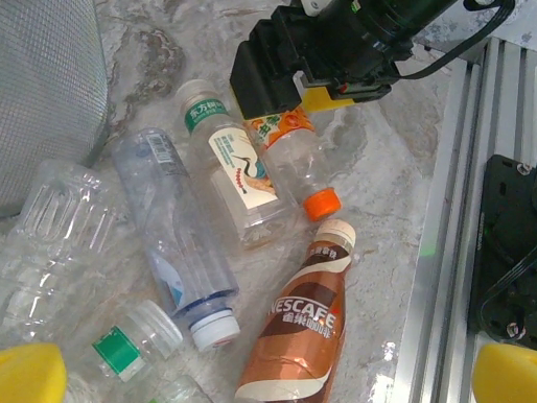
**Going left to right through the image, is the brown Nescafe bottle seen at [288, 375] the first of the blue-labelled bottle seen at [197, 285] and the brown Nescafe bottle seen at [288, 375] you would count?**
no

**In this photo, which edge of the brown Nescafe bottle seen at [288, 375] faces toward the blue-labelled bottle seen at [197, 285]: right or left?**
left

